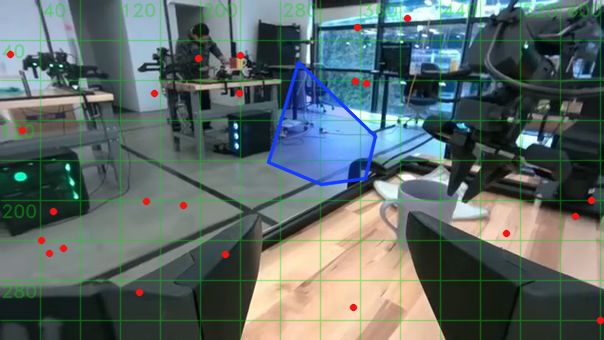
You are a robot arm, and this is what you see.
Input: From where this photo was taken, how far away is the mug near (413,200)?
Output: approximately 0.45 m
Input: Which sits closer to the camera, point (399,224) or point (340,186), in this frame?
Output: point (399,224)
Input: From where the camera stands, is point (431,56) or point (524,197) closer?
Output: point (524,197)
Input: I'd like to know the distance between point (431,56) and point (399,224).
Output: approximately 4.40 m
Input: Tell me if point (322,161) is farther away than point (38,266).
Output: yes
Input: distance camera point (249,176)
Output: approximately 2.97 m
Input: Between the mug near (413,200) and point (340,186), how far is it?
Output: approximately 2.30 m
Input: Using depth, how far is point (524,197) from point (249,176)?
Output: approximately 2.51 m
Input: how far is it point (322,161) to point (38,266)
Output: approximately 2.45 m
